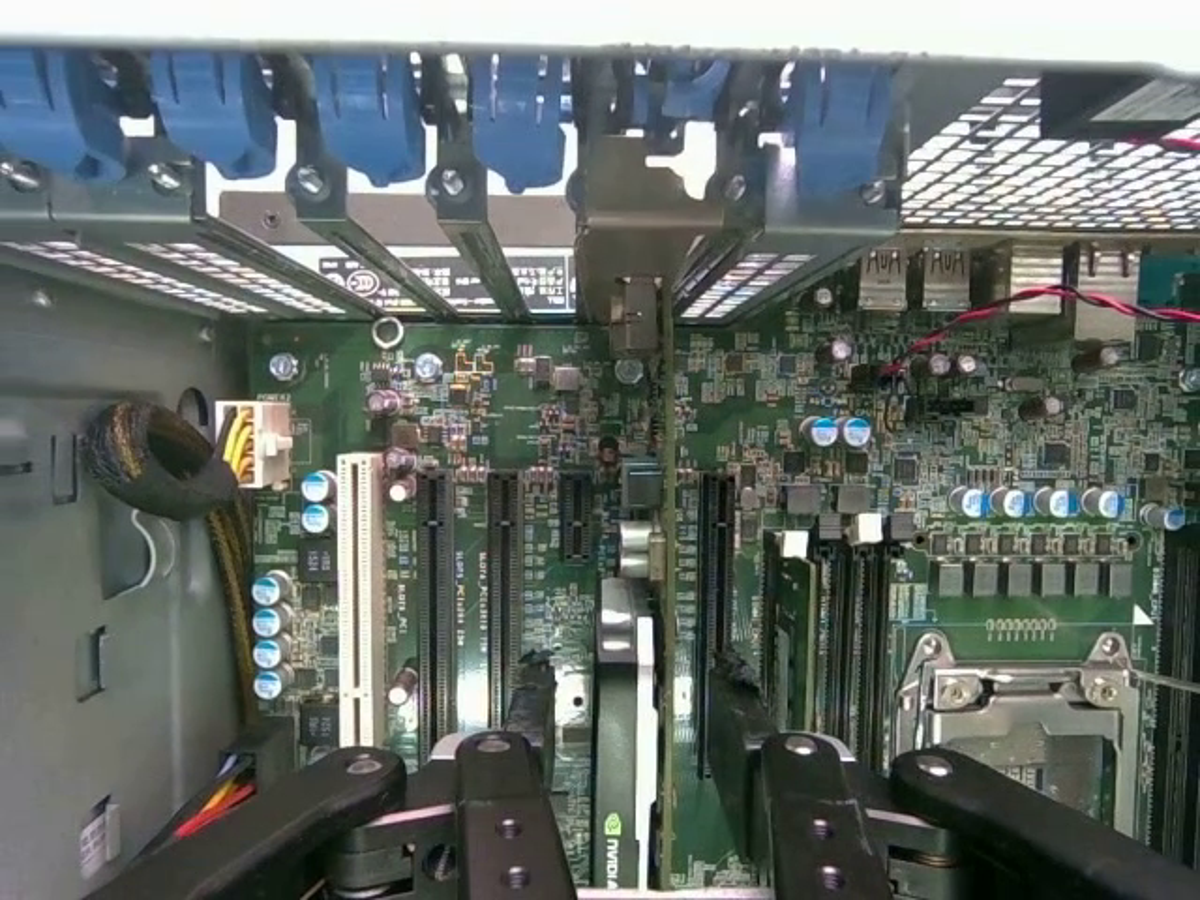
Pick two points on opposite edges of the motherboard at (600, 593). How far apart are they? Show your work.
Physical size ≈ 27.0 cm
Edges: (264, 603), (1166, 577)
Size in the image = sqrt((1166 - 264)^2 + (603 - 577)^2) = 902 px
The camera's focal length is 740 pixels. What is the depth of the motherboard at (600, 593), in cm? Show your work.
Depth = focal length * physical size / size in the image = 740 * 27.0 / 902 = 22.2 cm
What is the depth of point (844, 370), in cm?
21.8
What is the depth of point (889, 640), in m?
0.222
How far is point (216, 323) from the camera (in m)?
0.205
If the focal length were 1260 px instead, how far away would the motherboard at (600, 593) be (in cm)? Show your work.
Depth = focal length * physical size / size in the image = 1260 * 27.0 / 902 = 37.7 cm
